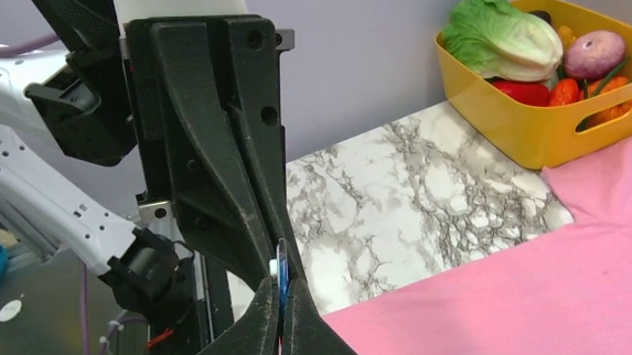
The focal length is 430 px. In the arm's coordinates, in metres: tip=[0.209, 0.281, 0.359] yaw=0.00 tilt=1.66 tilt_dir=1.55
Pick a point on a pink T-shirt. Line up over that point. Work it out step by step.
Pink T-shirt: at (556, 310)
Spot straight below the gripper: below the picture
Error right in the picture ≈ 0.205 m
Error up in the picture ≈ 0.182 m
Picture right, in the arm's axes = (cos(yaw), sin(yaw)) = (cos(0.00), sin(0.00)) = (1.000, 0.000)
Picture up, in the arm's axes = (-sin(yaw), cos(yaw)) = (0.000, 1.000)
Move = error right * picture right + error up * picture up = 0.205 * (1.000, 0.000) + 0.182 * (0.000, 1.000) = (0.205, 0.182) m
Target = tip + move = (0.209, 0.281) + (0.205, 0.182) = (0.414, 0.463) m
Length of the move = sqrt(0.205^2 + 0.182^2) = 0.274 m
Lined up before moving (within 0.02 m)? 0.274 >= 0.02, so no
